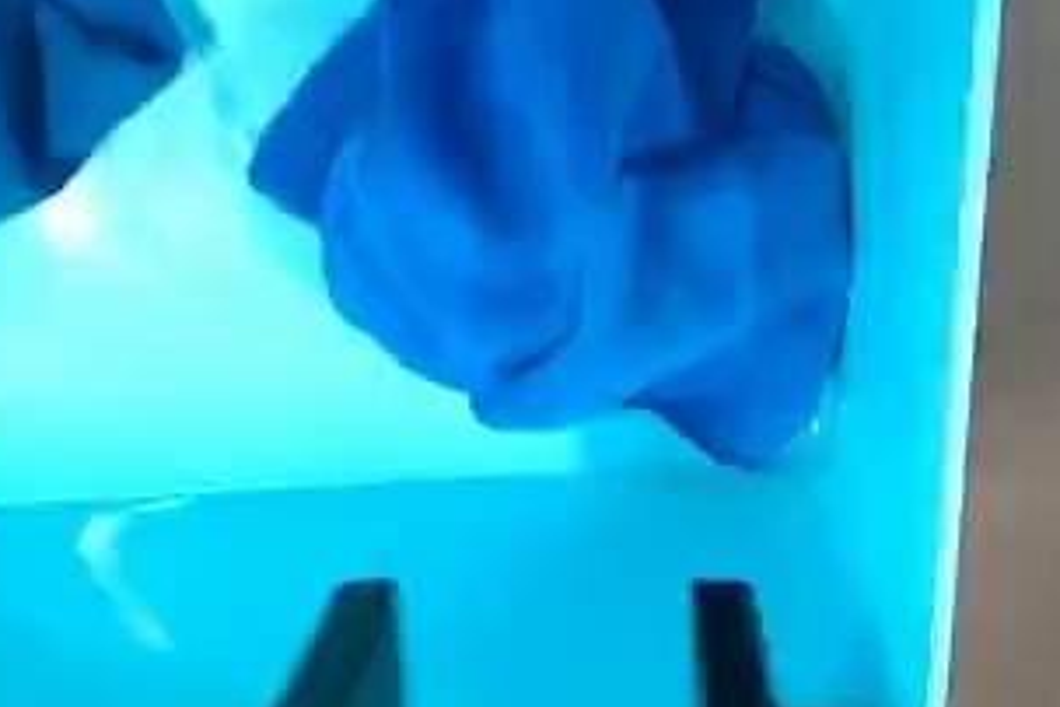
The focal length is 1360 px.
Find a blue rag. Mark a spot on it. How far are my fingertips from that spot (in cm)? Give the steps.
Where the fingertips would meet: at (553, 638), depth ~ 15.6 cm
Blue rag: at (571, 190), depth ~ 28.7 cm
Ahead = object depth - fingertip depth = 28.7 - 15.6 = 13.1 cm
Right of the fingertips ~ -0.3 cm
Down from the fingertips ~ -4.9 cm
Total distance = sqrt(ahead**2 + right**2 + down**2) = sqrt(13.1**2 + (-0.3)**2 + (-4.9)**2) = 14.0 cm
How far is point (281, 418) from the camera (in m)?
0.384
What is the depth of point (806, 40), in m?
0.337
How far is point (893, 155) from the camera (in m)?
0.299
